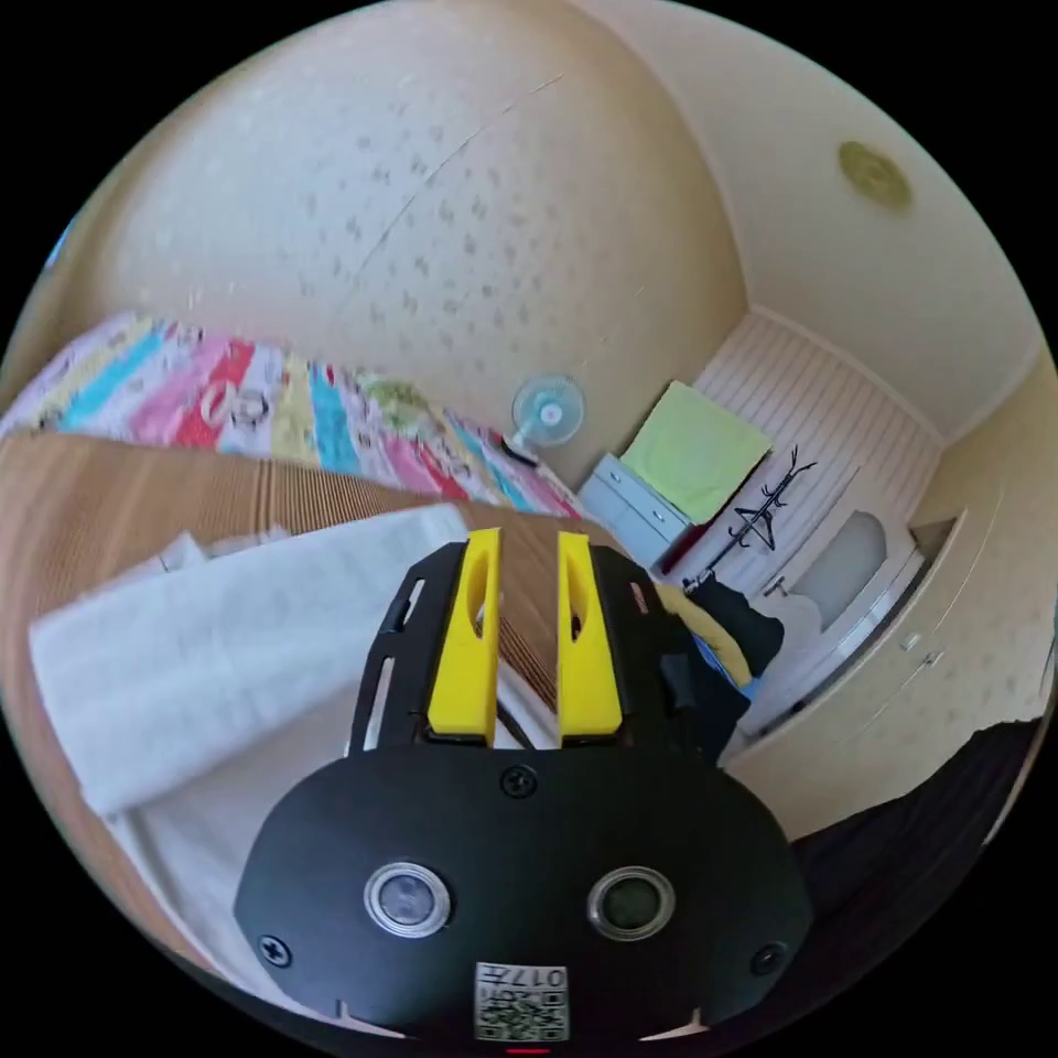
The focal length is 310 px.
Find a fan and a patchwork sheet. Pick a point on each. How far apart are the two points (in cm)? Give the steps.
Fan: at (549, 409), depth ≈ 146.9 cm
Patchwork sheet: at (387, 446), depth ≈ 86.5 cm
Difference in the image plane ≈ 64.2 cm
Depth difference = 146.9 − 86.5 = 60.4 cm
Distance = √(difference in the image plane² + depth difference²) = √(64.2² + 60.4²) = 88.1 cm
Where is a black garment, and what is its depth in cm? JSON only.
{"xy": [758, 637], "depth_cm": 61.1}
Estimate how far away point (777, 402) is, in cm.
207.6
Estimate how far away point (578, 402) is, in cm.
147.6
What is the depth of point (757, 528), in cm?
210.1
